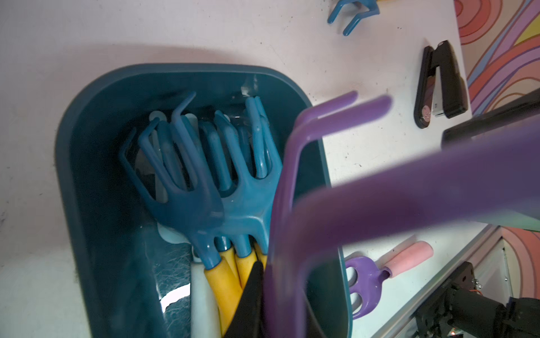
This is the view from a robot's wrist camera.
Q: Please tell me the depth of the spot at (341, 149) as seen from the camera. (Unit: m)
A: That's 0.256 meters.
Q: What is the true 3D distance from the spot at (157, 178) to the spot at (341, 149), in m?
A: That's roughly 0.216 meters.
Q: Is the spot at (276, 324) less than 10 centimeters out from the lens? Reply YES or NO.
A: YES
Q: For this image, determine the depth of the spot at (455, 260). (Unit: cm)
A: About 38.0 centimeters.
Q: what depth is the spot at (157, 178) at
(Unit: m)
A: 0.142 meters from the camera.
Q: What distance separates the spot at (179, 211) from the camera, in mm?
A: Approximately 135 millimeters.
